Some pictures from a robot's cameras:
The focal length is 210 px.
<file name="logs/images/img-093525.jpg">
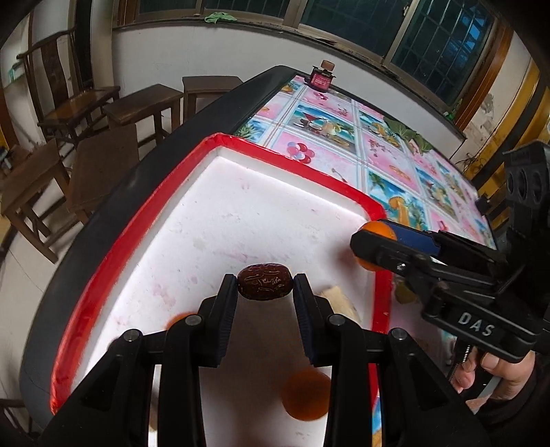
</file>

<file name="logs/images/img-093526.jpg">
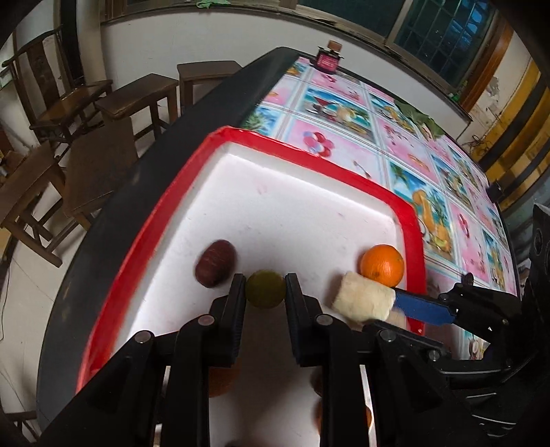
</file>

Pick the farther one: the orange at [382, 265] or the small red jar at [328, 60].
small red jar
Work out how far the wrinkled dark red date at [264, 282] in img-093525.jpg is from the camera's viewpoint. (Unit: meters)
0.115
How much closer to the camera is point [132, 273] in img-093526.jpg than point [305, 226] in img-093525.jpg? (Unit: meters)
0.096
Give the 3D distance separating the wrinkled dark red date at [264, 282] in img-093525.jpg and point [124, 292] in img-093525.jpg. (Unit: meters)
0.106
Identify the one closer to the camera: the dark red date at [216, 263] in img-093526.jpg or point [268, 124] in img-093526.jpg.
dark red date at [216, 263] in img-093526.jpg
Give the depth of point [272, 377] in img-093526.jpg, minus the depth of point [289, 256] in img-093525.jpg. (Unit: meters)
-0.070
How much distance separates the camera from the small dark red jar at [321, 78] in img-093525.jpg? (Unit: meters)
0.439
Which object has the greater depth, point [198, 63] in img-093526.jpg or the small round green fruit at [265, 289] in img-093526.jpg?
point [198, 63] in img-093526.jpg
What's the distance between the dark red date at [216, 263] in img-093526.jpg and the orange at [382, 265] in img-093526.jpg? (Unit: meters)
0.114
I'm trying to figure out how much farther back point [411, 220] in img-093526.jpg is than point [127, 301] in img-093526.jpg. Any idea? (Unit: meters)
0.073
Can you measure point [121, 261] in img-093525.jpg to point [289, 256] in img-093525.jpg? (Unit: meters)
0.134
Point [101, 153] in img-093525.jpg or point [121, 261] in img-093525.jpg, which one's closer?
point [121, 261] in img-093525.jpg
